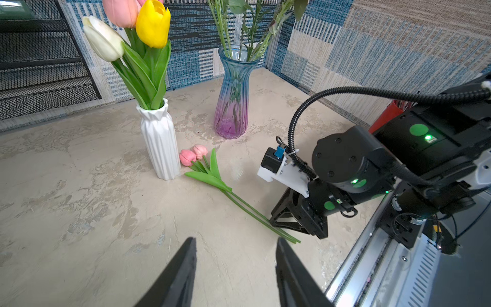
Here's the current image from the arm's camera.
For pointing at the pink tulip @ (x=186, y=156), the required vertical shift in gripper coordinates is down.
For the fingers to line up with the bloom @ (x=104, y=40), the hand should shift 14.2 cm to the left.
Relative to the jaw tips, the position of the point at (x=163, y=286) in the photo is lower.
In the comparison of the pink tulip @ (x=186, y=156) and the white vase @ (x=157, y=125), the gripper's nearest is the white vase.
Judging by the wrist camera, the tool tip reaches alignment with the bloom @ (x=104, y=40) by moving up.
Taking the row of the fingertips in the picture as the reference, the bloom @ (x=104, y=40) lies above it.
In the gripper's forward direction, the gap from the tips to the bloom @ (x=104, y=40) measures 15.1 cm.
